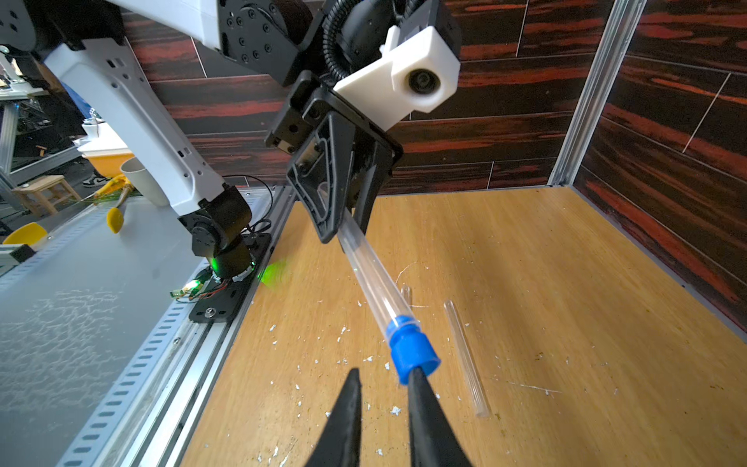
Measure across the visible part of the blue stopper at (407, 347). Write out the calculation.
Real size ≈ 1.5 cm
Edges: (391, 355), (428, 339)
Apparent size = √((428 − 391)² + (355 − 339)²) = 40 px
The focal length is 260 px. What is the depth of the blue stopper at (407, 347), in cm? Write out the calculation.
Depth = focal length × real size ÷ apparent size = 260 × 1.5 ÷ 40 = 9.8 cm
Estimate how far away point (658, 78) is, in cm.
45.6
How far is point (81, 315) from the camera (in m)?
0.448
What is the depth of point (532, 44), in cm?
56.4
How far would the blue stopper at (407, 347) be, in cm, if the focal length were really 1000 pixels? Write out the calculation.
Depth = focal length × real size ÷ apparent size = 1000 × 1.5 ÷ 40 = 37.5 cm
